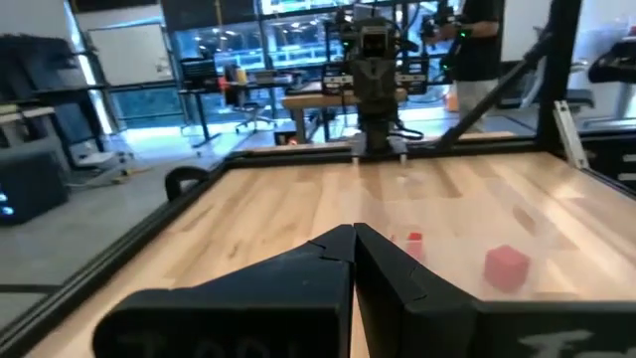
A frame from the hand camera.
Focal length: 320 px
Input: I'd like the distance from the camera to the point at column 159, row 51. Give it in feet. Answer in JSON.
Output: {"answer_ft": 14.6}
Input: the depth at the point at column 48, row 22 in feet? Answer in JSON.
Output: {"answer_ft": 13.2}
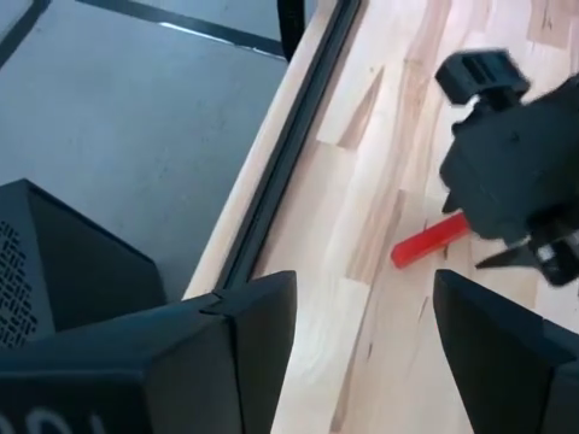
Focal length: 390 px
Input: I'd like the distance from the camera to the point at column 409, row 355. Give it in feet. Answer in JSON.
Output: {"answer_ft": 1.0}
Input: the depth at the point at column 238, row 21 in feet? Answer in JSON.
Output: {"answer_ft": 5.1}
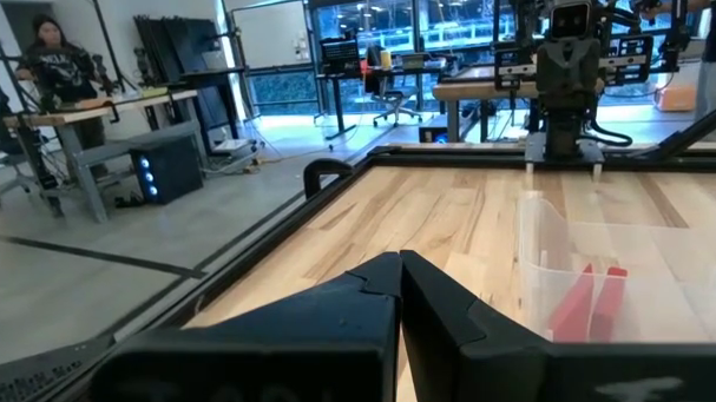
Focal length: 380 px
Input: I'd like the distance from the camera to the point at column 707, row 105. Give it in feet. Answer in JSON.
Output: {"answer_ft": 6.0}
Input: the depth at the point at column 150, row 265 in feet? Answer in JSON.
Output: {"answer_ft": 7.7}
